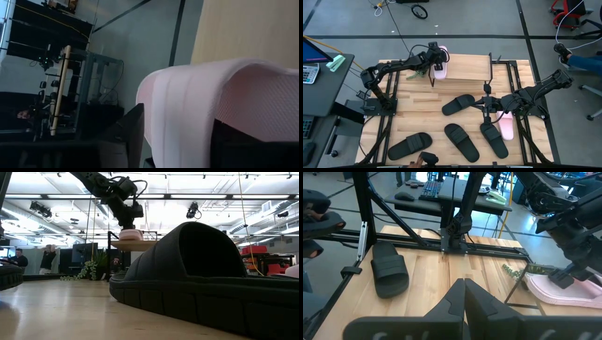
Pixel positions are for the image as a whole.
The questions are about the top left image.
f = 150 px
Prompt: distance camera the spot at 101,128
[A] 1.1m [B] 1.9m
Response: [B]

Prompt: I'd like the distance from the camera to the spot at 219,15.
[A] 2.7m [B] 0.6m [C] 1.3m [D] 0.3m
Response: [D]

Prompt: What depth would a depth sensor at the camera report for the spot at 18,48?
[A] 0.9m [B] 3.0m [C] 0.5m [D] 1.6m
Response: [B]

